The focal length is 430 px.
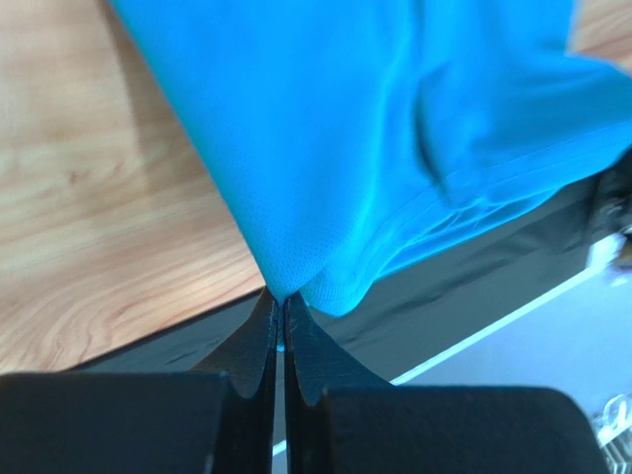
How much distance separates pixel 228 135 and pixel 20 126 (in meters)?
0.067

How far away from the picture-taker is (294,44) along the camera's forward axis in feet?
0.513

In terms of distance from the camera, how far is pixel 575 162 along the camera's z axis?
7.56 inches

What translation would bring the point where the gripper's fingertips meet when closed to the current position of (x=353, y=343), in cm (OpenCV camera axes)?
(3.5, 4.5, 11.5)

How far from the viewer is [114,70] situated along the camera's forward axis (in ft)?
0.453

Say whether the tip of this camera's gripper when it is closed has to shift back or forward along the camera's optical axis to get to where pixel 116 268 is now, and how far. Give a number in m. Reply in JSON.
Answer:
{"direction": "forward", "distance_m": 0.020}

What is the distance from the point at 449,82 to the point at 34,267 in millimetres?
191

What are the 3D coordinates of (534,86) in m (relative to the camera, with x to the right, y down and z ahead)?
(0.100, -0.069, 0.203)

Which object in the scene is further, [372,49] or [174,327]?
[174,327]

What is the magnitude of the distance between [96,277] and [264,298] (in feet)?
0.268

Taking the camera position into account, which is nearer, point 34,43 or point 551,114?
point 34,43

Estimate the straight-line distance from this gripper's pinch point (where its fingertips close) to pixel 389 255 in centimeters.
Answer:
5.0

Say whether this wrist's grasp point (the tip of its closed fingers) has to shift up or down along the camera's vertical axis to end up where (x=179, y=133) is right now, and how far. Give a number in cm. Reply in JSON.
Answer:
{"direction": "up", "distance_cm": 6.0}

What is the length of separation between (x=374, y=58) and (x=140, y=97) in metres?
0.092

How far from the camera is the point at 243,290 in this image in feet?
0.681

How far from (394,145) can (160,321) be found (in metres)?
0.131

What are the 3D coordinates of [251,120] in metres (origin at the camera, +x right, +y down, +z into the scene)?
(-0.022, -0.040, 0.145)

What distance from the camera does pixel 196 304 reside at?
0.197m

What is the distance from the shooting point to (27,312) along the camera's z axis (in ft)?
0.515

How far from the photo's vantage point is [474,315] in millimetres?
321

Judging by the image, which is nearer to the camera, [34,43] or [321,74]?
[34,43]

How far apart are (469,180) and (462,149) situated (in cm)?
1.5

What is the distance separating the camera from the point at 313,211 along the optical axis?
142mm

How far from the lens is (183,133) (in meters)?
0.159

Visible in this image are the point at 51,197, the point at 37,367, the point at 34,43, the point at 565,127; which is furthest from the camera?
the point at 565,127

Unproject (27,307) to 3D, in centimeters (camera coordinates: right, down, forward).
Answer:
(-11.2, 2.7, 15.6)

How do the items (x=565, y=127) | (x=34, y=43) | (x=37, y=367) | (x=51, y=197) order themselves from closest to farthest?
(x=34, y=43) → (x=51, y=197) → (x=37, y=367) → (x=565, y=127)
